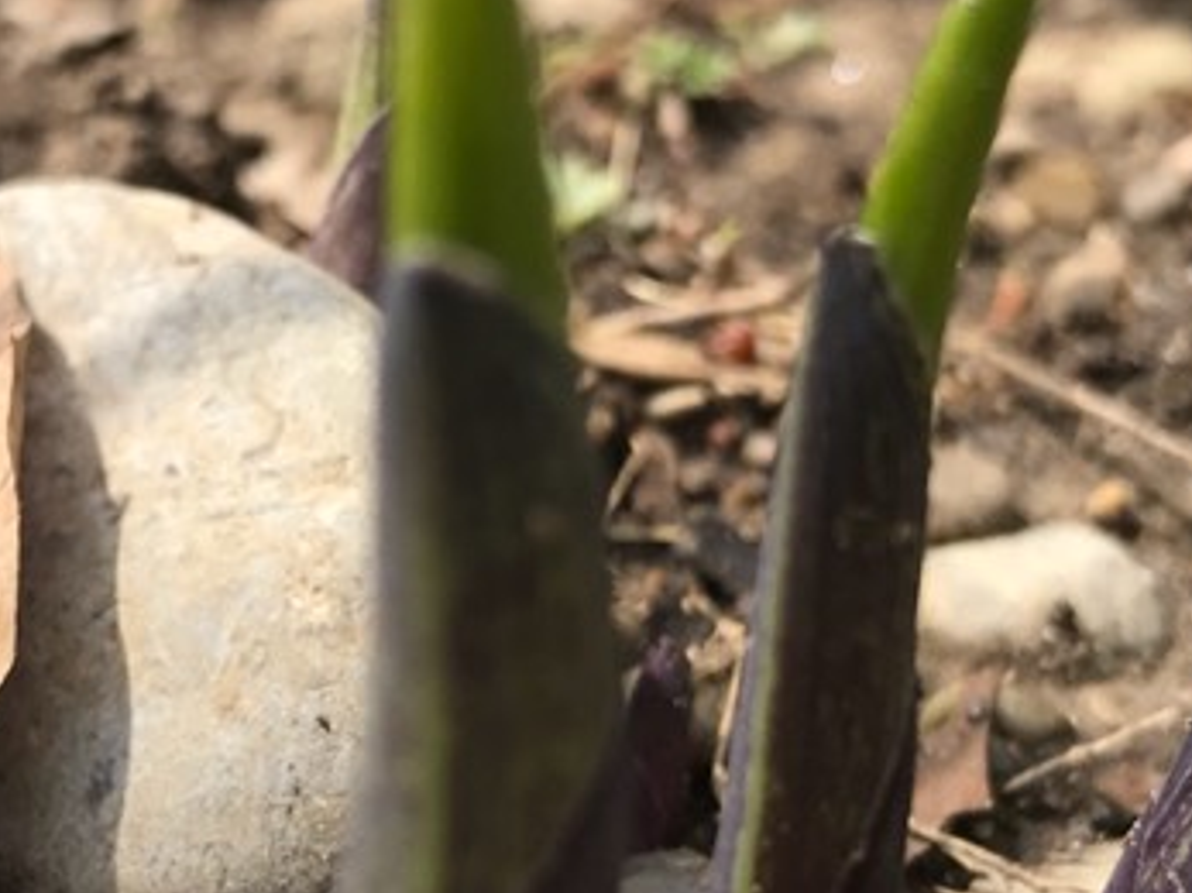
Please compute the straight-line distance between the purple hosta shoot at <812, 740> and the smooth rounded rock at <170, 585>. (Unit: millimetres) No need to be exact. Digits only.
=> 80
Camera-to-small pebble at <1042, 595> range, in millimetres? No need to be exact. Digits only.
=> 324
